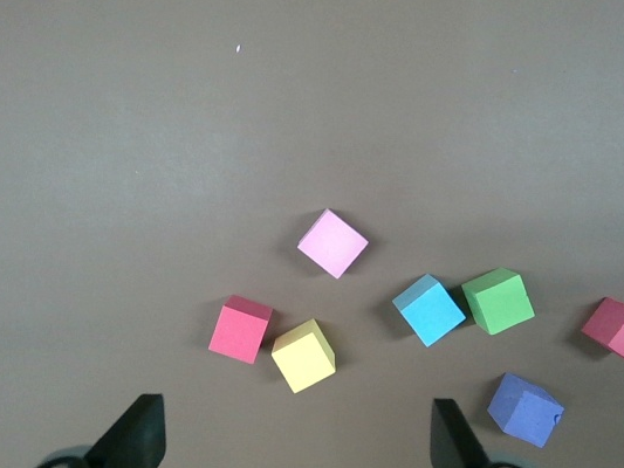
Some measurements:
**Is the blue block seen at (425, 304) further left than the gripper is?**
No.

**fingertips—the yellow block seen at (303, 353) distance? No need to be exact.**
41 cm.

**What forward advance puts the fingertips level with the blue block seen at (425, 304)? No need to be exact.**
40 cm.

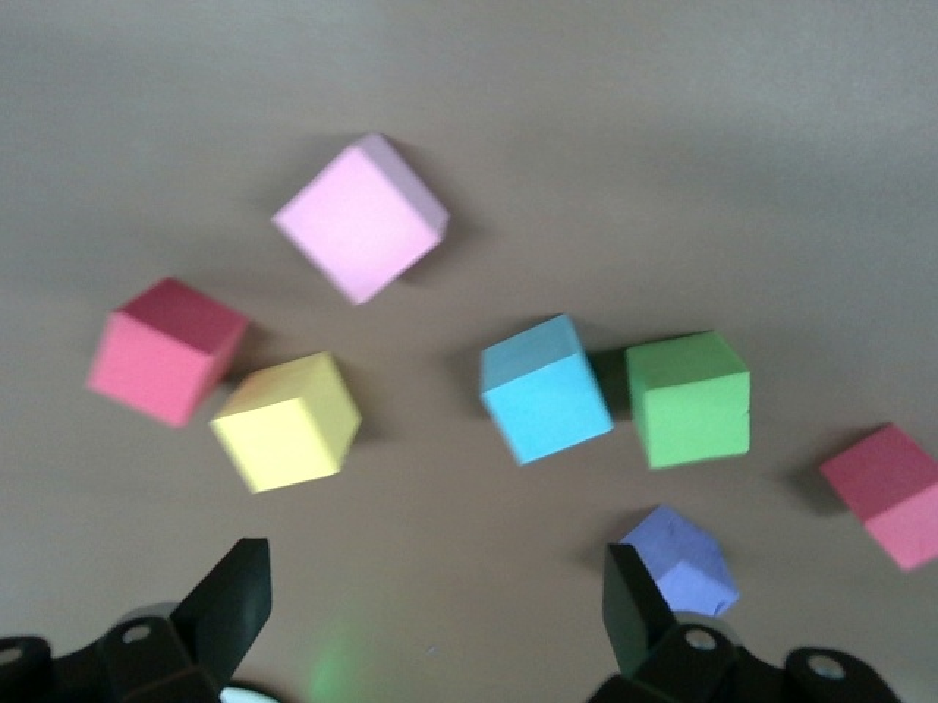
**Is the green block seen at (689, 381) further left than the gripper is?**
No.

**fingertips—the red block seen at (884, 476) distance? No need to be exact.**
37 cm.

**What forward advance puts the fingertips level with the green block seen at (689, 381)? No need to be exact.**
18 cm.

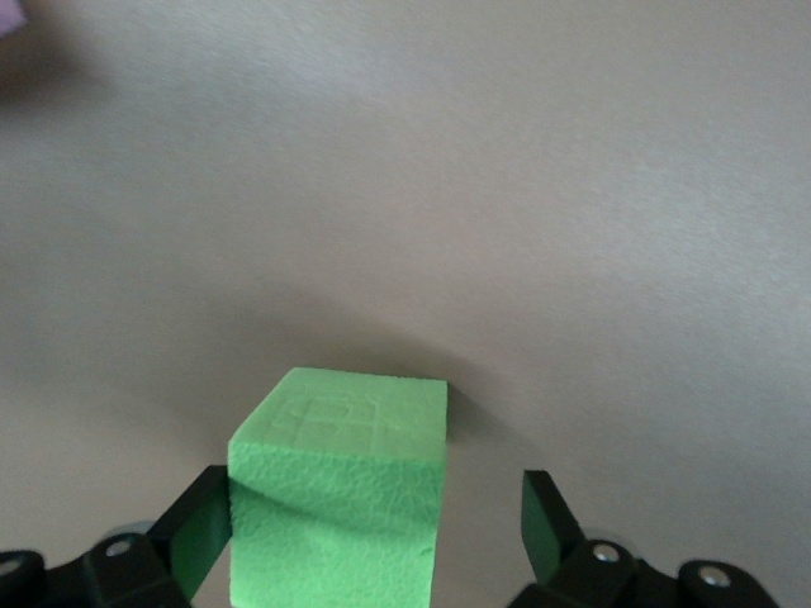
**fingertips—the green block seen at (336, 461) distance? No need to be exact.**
4 cm.

